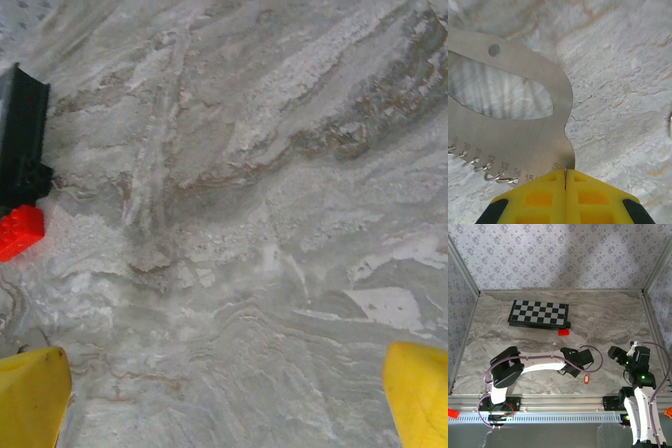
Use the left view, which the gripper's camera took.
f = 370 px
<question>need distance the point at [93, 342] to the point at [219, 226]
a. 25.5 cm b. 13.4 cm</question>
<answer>b</answer>
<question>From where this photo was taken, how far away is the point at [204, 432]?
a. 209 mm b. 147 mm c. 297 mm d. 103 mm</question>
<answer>a</answer>
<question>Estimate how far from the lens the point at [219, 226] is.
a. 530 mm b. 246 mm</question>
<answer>b</answer>
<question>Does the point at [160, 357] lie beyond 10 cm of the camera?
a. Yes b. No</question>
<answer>a</answer>
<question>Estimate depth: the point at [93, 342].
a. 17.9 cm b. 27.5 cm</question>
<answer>b</answer>
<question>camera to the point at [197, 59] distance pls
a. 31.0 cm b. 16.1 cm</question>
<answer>a</answer>
